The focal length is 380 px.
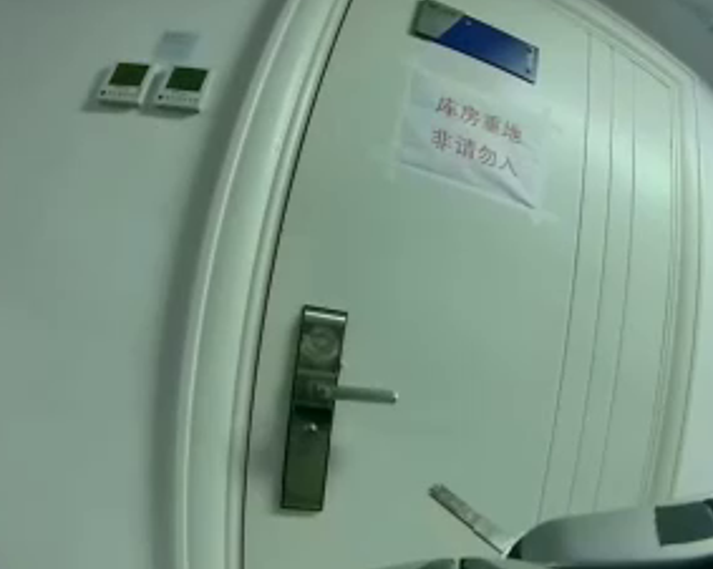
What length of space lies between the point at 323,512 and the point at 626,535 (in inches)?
22.33

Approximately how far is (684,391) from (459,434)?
0.62 meters

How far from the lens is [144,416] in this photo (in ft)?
1.82

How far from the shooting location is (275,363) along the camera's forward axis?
0.60 metres

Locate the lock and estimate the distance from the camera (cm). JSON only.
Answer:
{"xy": [311, 406], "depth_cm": 58.3}

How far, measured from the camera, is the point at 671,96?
87.3cm

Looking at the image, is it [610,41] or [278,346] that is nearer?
[278,346]

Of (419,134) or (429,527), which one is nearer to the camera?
(429,527)

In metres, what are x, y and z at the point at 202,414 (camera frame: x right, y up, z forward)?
(-0.238, -0.184, 0.553)

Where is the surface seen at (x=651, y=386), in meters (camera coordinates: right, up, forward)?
(0.680, -0.212, 0.690)

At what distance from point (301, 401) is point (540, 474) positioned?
0.48 meters

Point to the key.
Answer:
(467, 509)

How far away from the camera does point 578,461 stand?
0.64m

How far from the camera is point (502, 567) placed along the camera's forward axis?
76 millimetres

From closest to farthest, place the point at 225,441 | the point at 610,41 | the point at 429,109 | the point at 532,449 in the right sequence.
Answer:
1. the point at 225,441
2. the point at 532,449
3. the point at 429,109
4. the point at 610,41

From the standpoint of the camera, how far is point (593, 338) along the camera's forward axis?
68.8 cm

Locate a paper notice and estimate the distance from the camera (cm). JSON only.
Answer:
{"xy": [472, 139], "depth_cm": 72.0}

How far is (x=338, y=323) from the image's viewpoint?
61.6 centimetres

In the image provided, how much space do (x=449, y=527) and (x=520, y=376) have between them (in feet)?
1.04

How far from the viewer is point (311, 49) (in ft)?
2.29
